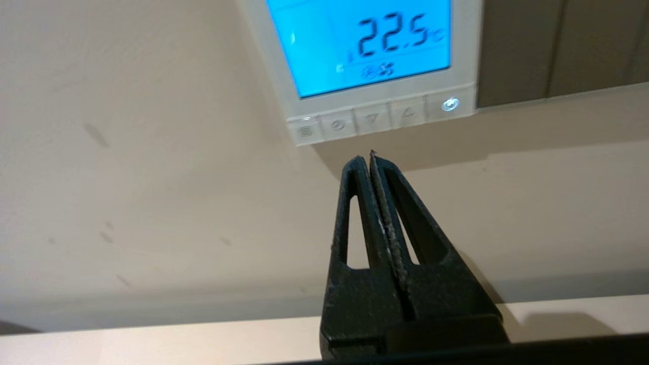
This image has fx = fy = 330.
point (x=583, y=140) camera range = 6.7 inches
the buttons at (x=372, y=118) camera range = 5.8 inches
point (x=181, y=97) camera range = 6.4 inches
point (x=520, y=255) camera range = 9.6 inches
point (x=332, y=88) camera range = 5.4 inches
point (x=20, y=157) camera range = 7.8 inches
